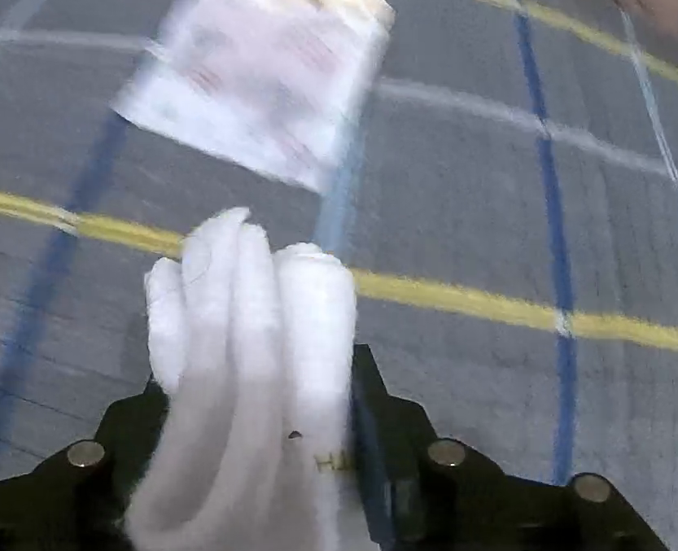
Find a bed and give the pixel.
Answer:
(473, 411)

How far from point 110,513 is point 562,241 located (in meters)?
0.21

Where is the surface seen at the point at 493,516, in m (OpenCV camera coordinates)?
(0.025, 0.037, 0.069)

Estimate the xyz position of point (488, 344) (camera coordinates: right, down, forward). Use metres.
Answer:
(0.057, 0.027, 0.184)

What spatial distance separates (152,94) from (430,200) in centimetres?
13.5

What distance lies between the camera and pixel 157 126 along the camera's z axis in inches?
8.00

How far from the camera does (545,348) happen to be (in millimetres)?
188

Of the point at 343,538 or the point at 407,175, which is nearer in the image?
the point at 343,538

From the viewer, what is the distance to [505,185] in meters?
0.22

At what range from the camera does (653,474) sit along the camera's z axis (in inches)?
6.72

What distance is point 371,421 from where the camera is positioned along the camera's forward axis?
0.09m

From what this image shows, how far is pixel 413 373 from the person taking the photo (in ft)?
0.57

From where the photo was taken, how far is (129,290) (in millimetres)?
170

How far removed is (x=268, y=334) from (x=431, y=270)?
0.11 m

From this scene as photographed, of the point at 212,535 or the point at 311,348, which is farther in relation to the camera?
the point at 311,348

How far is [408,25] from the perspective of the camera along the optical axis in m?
0.26

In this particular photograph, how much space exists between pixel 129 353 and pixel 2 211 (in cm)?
8.6

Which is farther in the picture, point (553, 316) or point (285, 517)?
point (553, 316)
